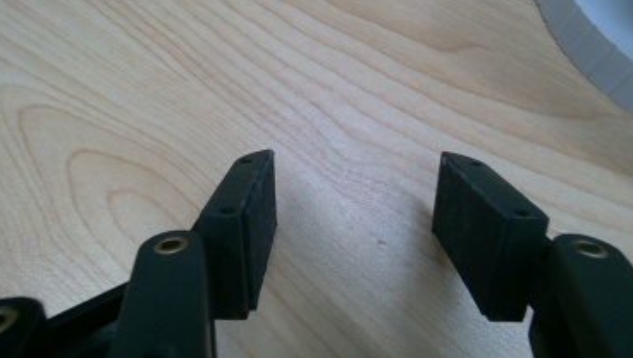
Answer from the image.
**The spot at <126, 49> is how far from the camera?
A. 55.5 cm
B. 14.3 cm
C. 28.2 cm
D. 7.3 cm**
B

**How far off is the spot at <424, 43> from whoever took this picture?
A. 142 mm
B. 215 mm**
A

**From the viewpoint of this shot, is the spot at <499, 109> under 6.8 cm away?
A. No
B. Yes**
A

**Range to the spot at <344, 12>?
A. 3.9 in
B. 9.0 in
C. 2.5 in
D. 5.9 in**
D

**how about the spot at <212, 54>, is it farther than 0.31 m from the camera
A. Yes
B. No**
B

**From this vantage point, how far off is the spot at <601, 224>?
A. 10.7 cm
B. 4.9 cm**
A

